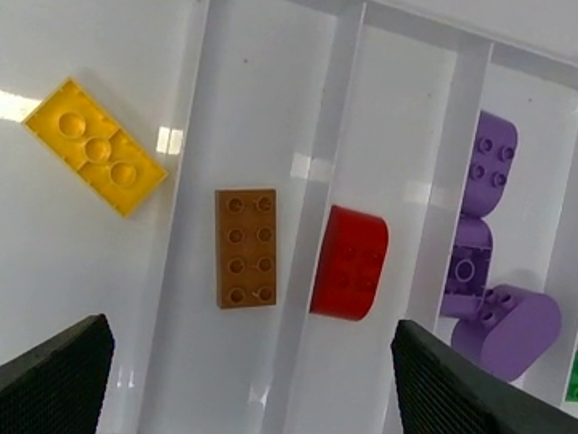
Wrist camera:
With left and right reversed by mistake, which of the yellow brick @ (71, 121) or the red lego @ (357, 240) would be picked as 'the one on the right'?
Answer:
The yellow brick.
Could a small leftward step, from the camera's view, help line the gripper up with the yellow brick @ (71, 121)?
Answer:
Yes.
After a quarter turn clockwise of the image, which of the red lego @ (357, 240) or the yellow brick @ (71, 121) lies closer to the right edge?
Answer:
The yellow brick.
